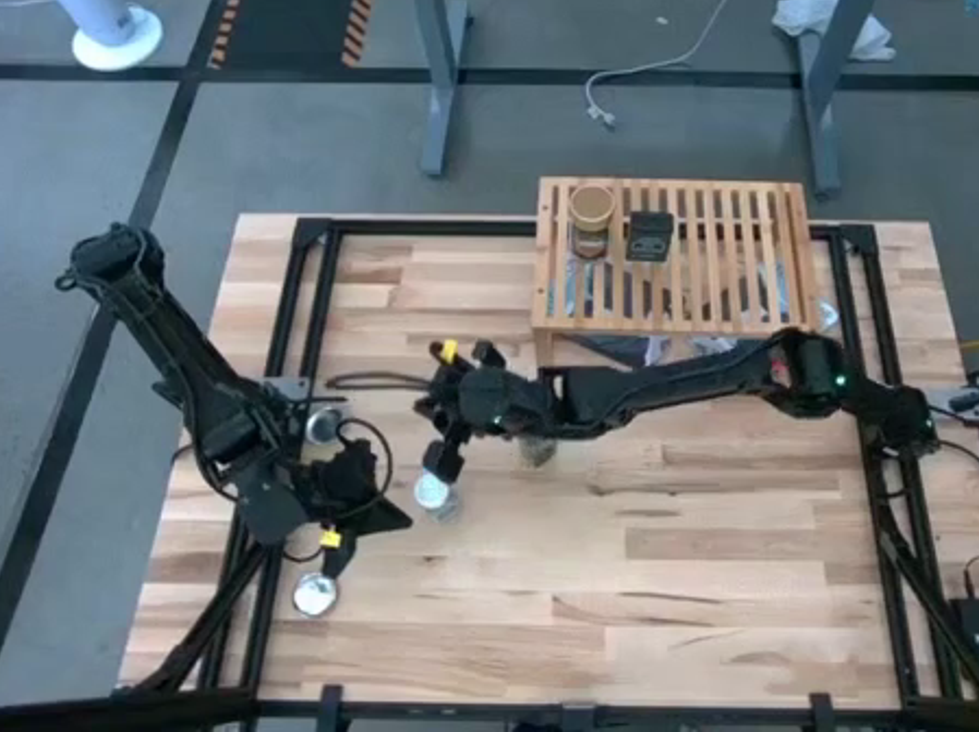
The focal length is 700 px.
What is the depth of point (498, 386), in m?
0.730
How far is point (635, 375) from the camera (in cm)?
76.2
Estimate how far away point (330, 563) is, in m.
0.766
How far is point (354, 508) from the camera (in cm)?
81.7
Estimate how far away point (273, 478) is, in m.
0.731
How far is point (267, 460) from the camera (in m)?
0.758
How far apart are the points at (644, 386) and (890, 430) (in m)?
0.374
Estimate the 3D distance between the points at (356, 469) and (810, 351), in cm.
52.0
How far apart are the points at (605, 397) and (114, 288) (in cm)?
54.1
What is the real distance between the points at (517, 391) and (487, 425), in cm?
12.2
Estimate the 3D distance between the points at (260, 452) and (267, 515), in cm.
7.8
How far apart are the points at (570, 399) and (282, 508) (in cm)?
32.1
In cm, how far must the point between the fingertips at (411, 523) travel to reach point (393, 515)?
3.1
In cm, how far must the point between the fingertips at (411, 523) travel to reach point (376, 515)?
5.9
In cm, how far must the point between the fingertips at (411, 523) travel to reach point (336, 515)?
10.1
